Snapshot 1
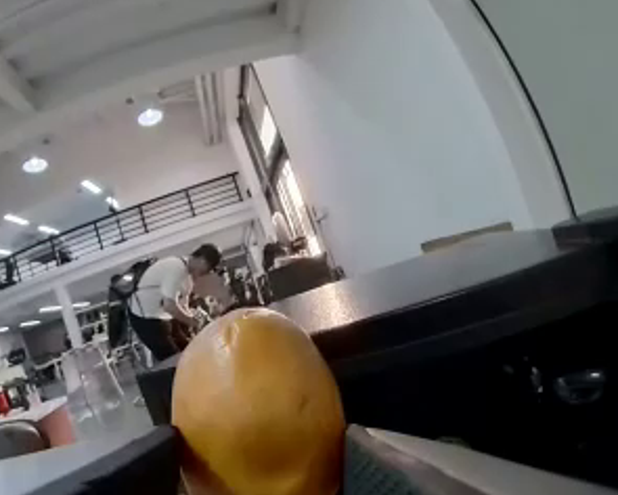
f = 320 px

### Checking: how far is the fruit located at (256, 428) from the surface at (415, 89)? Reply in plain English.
Best guess: 1.68m.

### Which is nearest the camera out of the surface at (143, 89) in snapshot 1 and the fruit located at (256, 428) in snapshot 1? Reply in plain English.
The nearer one is the fruit located at (256, 428) in snapshot 1.

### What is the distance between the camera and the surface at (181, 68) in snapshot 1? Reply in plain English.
Maybe 2.11m.

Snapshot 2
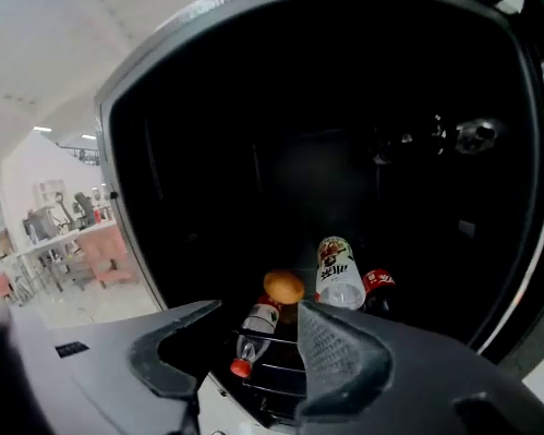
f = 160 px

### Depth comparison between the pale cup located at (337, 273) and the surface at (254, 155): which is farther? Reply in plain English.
The surface at (254, 155) sits farther back.

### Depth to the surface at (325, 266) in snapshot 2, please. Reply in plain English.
Close to 0.29m.

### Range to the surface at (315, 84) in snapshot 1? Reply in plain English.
I'd say 2.43m.

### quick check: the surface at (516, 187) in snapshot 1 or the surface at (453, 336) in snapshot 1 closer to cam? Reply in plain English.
Going with the surface at (453, 336) in snapshot 1.

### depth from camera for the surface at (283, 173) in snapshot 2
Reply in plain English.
I'd say 0.38m.

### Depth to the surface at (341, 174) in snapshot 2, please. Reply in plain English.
Its depth is about 0.34m.

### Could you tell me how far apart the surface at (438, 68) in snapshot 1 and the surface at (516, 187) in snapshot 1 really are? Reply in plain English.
~0.59m

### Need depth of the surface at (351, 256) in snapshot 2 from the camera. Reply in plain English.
Around 0.31m.

